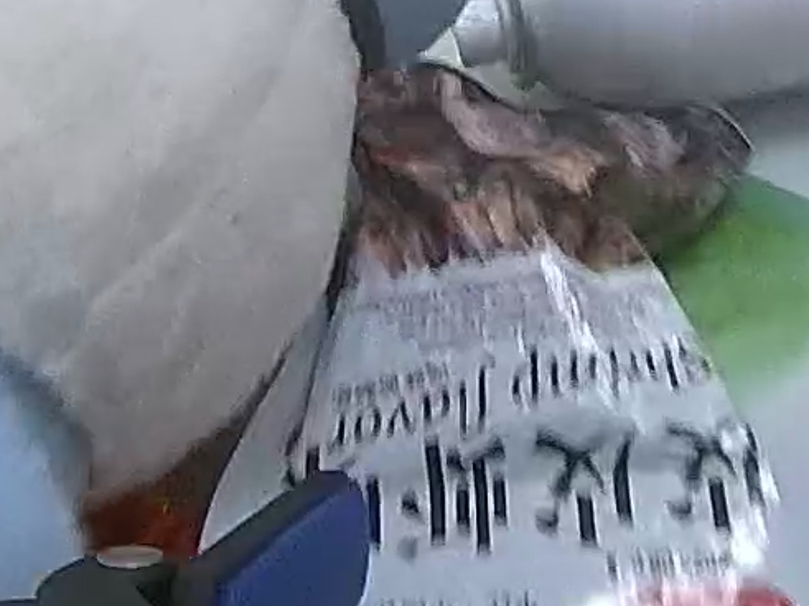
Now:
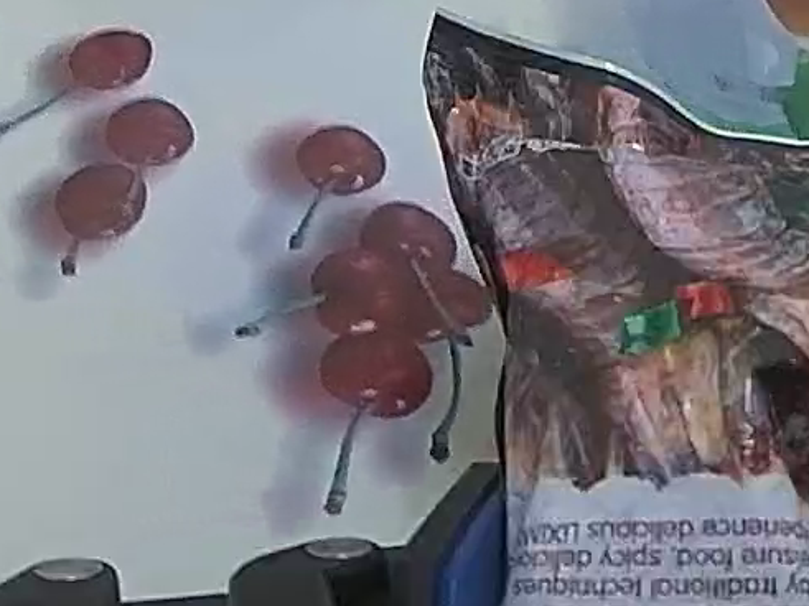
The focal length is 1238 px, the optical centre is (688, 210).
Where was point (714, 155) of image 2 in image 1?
out of view
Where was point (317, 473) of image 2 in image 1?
out of view
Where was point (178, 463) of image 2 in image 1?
out of view
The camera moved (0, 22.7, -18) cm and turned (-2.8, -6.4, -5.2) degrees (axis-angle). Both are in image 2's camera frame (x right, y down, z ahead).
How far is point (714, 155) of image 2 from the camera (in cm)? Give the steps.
In image 1: out of view, so can't triangulate
Depth: about 17.3 cm
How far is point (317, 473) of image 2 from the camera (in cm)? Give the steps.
In image 1: out of view, so can't triangulate
Depth: about 18.5 cm
